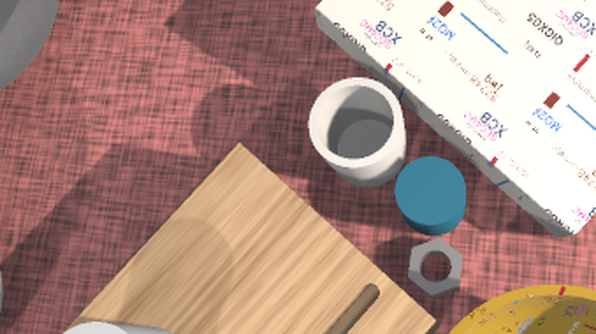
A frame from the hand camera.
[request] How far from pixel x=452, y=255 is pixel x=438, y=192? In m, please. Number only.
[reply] 0.035
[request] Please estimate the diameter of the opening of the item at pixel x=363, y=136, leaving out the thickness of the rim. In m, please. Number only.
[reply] 0.038
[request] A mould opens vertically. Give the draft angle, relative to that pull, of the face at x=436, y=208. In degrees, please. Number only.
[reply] 90
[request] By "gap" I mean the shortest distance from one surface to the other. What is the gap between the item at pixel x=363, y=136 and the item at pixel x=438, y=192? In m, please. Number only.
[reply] 0.007
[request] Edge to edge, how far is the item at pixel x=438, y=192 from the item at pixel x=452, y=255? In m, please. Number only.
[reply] 0.003
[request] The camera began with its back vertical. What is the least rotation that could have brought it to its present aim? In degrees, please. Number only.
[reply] 70
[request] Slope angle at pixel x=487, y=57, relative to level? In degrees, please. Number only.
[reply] 12
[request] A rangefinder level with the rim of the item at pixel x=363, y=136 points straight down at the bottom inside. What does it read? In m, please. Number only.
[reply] 0.047
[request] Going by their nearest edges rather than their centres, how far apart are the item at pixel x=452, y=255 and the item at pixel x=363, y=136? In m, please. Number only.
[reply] 0.040
